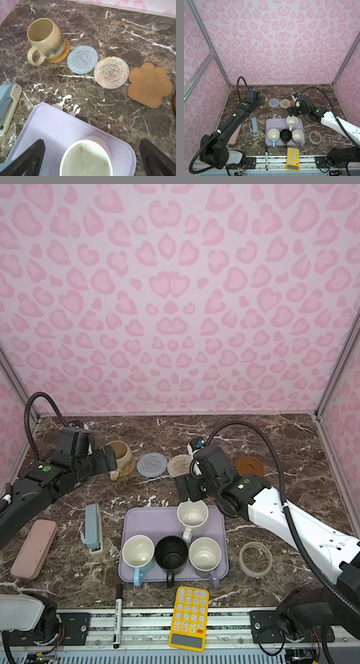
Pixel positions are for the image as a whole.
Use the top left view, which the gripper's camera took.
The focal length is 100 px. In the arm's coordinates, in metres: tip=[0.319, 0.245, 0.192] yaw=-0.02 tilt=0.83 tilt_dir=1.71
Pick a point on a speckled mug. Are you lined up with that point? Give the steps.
Speckled mug: at (85, 158)
Where the gripper would land, going straight down: (101, 132)
Offset right in the picture: about -0.042 m
Offset up in the picture: about -0.057 m
Picture right, in the arm's axes = (cos(yaw), sin(yaw)) = (cos(-0.02), sin(-0.02)) = (1.000, -0.020)
Picture up, in the arm's axes = (-sin(yaw), cos(yaw)) = (0.020, 1.000)
Move = offset right * picture right + offset up * picture up = -0.042 * (1.000, -0.020) + (-0.057) * (0.020, 1.000) = (-0.043, -0.056) m
Goal = tip + move = (0.319, 0.245) + (-0.043, -0.056) = (0.276, 0.189) m
Distance to move = sqrt((-0.043)^2 + (-0.056)^2) = 0.071 m
Lined up (within 0.02 m)? 0.071 >= 0.02, so no
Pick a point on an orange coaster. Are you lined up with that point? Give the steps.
Orange coaster: at (65, 51)
Where the gripper would land, going straight down: (101, 132)
Offset right in the picture: about -0.122 m
Offset up in the picture: about 0.256 m
Picture right, in the arm's axes = (cos(yaw), sin(yaw)) = (cos(-0.02), sin(-0.02)) = (1.000, -0.020)
Picture up, in the arm's axes = (-sin(yaw), cos(yaw)) = (0.020, 1.000)
Move = offset right * picture right + offset up * picture up = -0.122 * (1.000, -0.020) + 0.256 * (0.020, 1.000) = (-0.117, 0.258) m
Goal = tip + move = (0.319, 0.245) + (-0.117, 0.258) = (0.202, 0.503) m
Distance to move = sqrt((-0.117)^2 + 0.258^2) = 0.283 m
Lined up (within 0.02 m)? 0.283 >= 0.02, so no
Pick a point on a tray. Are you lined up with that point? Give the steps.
Tray: at (48, 122)
Where the gripper would land, going straight down: (101, 132)
Offset right in the picture: about -0.154 m
Offset up in the picture: about 0.027 m
Picture right, in the arm's axes = (cos(yaw), sin(yaw)) = (cos(-0.02), sin(-0.02)) = (1.000, -0.020)
Picture up, in the arm's axes = (-sin(yaw), cos(yaw)) = (0.020, 1.000)
Move = offset right * picture right + offset up * picture up = -0.154 * (1.000, -0.020) + 0.027 * (0.020, 1.000) = (-0.153, 0.030) m
Goal = tip + move = (0.319, 0.245) + (-0.153, 0.030) = (0.166, 0.275) m
Distance to move = sqrt((-0.153)^2 + 0.030^2) = 0.156 m
Lined up (within 0.02 m)? 0.156 >= 0.02, so no
